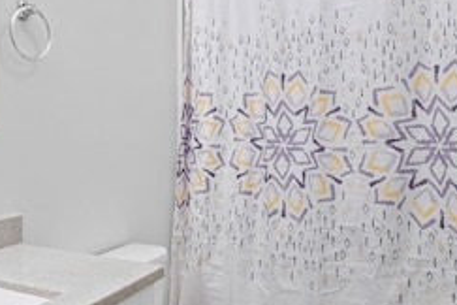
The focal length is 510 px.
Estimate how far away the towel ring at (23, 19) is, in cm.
147.0
